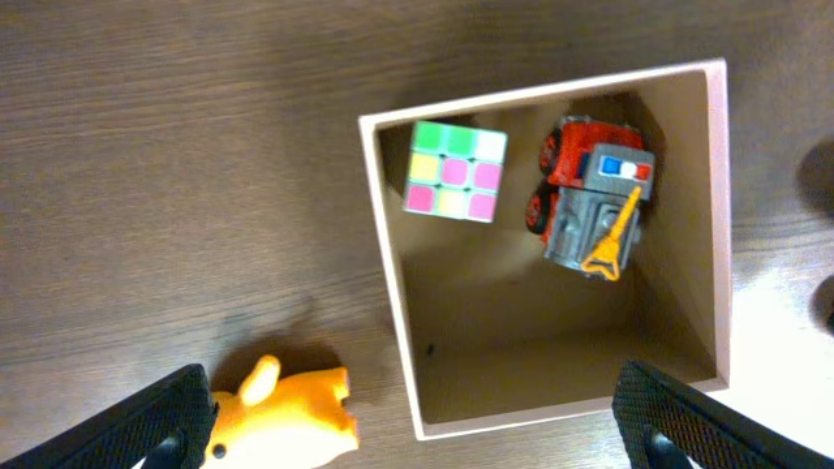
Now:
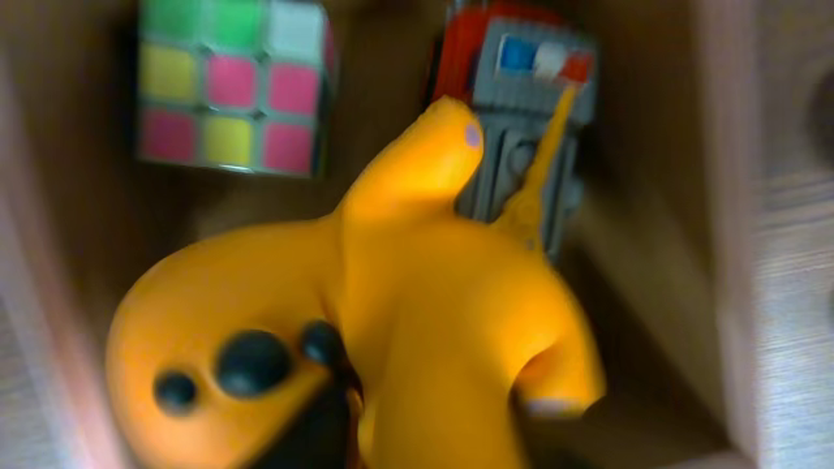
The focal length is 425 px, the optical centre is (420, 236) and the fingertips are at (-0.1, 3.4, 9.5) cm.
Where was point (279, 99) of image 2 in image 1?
[479, 181]
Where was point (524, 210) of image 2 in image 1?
[608, 248]
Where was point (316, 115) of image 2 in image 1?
[497, 190]
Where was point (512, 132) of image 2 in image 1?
[605, 204]
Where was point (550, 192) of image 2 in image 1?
[623, 238]
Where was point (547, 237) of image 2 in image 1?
[616, 260]
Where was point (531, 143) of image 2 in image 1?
[615, 212]
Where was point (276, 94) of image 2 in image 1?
[478, 179]
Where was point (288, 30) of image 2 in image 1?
[487, 146]
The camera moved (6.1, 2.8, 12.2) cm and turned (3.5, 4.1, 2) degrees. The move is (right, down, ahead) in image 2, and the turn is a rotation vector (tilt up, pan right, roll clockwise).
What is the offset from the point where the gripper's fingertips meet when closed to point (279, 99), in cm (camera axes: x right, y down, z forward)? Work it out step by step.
In image 1: (479, 181)
Lens distortion: small
Corrected for the turn = (479, 181) rotated by (-3.5, -4.1, -2) degrees = (447, 206)
Shift in x = 447 - 279 = 168 px
Pixels from centre = 447 - 420 = 27 px
Depth = (focal length · move right - pixels from centre · move ahead) / shift = (425 · 6.1 - 27 · 12.2) / 168 = (2592.5 - 329.4) / 168 = 2263.1 / 168 = 13.5 cm
Right of the camera = (x - centre x) · depth / focal length = (279 - 420) · 13.5 / 425 = -4.5 cm
Down from the camera = (y - centre y) · depth / focal length = (99 - 236) · 13.5 / 425 = -4.4 cm
Offset = (right, down, depth) - fingertips = (-4.5, -4.4, 13.5) - (-0.1, 3.4, 9.5) = (-4.4, -7.8, 4.0) cm
Between the fingers? no
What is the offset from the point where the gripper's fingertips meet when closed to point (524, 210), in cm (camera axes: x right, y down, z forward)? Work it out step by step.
In image 1: (608, 248)
Lens distortion: small
Corrected for the turn = (608, 248) rotated by (-3.5, -4.1, -2) degrees = (574, 267)
Shift in y = 267 - 210 = 57 px
Pixels from centre = 267 - 236 = 31 px
Depth = (focal length · move down - pixels from centre · move ahead) / shift = (425 · 2.8 - 31 · 12.2) / 57 = (1190 - 378.2) / 57 = 811.8 / 57 = 14.2 cm
Right of the camera = (x - centre x) · depth / focal length = (524 - 420) · 14.2 / 425 = 3.5 cm
Down from the camera = (y - centre y) · depth / focal length = (210 - 236) · 14.2 / 425 = -0.9 cm
Offset = (right, down, depth) - fingertips = (3.5, -0.9, 14.2) - (-0.1, 3.4, 9.5) = (3.6, -4.3, 4.7) cm
Between the fingers? no
